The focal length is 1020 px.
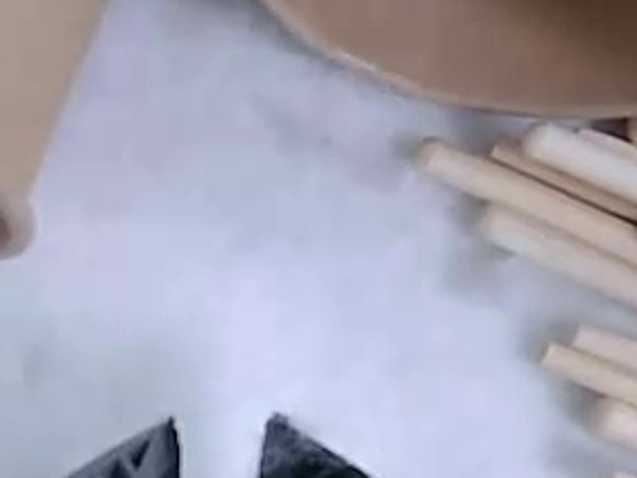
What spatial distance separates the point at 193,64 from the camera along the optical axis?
14.7cm

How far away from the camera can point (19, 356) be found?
13.5 centimetres

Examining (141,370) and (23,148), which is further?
(141,370)

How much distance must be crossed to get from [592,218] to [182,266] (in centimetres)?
5.7

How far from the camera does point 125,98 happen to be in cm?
14.4

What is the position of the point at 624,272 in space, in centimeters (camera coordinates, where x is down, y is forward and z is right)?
(0.5, 14.3, 4.1)

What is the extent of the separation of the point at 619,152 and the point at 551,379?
0.032 m

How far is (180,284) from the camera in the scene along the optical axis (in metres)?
0.140

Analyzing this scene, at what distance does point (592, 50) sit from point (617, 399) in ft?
0.153

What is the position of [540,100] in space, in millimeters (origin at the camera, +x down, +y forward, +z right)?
(-18, 139, 29)

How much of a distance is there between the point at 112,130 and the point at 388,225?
4.1 centimetres

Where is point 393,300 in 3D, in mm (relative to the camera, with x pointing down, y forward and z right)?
(9, 143, 10)

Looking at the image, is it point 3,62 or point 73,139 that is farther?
point 73,139

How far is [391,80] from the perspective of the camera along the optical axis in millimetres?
142

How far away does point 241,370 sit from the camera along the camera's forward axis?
13.9cm

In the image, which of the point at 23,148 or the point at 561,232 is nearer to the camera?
the point at 23,148

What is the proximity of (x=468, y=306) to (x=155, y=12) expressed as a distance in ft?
0.201

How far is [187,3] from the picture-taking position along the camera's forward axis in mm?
148

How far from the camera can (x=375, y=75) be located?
142 mm

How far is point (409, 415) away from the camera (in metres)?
0.140

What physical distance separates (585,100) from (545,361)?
35 mm
